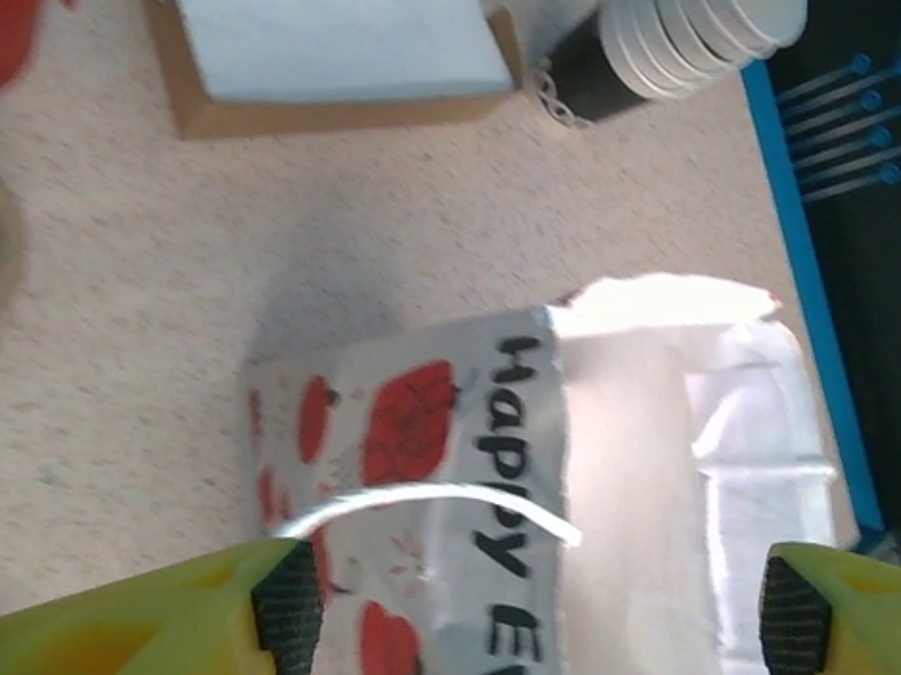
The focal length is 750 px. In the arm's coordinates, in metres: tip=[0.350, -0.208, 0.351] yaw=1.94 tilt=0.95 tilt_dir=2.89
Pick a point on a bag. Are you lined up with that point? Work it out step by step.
Bag: at (430, 440)
Spot straight below the gripper: (82, 511)
Error right in the image ≈ 0.062 m
Error up in the image ≈ 0.027 m
Image right, in the arm's axes = (cos(yaw), sin(yaw)) = (cos(1.94), sin(1.94)) = (-0.361, 0.933)
Image up, in the arm's axes = (-sin(yaw), cos(yaw)) = (-0.933, -0.361)
Move = error right × image right + error up × image up = 0.062 × (-0.361, 0.933) + 0.027 × (-0.933, -0.361) = (-0.048, 0.048) m
Target = tip + move = (0.350, -0.208) + (-0.048, 0.048) = (0.302, -0.160) m
Length of the move = √((-0.048)² + 0.048²) = 0.068 m
Lined up (within 0.02 m)? 0.068 ≥ 0.02, so no
